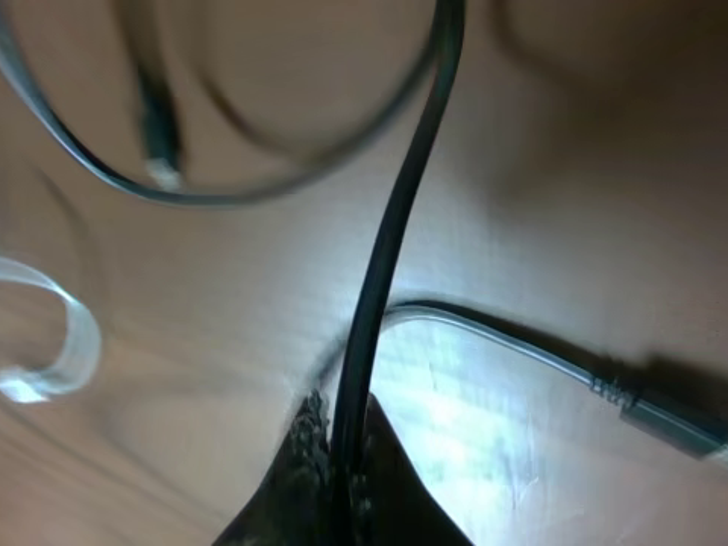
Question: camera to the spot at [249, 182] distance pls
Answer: about 16.3 centimeters

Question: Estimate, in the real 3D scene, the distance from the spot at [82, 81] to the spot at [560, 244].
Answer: about 17.3 centimeters

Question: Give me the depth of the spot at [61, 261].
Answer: about 20.5 centimeters

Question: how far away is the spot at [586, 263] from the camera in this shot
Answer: about 13.7 centimeters

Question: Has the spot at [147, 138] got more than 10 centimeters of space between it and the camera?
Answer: yes

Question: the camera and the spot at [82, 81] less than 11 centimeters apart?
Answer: no

